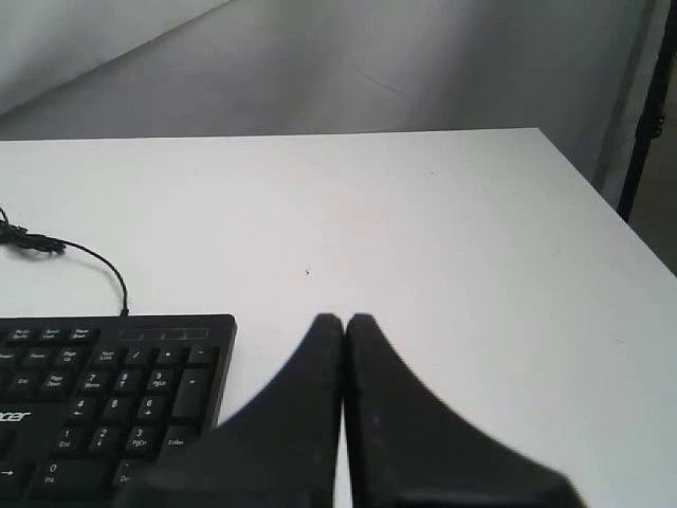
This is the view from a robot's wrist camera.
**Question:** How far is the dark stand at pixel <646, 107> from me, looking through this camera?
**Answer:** Roughly 845 millimeters

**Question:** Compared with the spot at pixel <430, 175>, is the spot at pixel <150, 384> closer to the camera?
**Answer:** Yep

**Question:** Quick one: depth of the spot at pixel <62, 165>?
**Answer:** Roughly 603 millimeters

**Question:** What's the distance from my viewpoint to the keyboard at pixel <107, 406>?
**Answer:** Roughly 296 millimeters

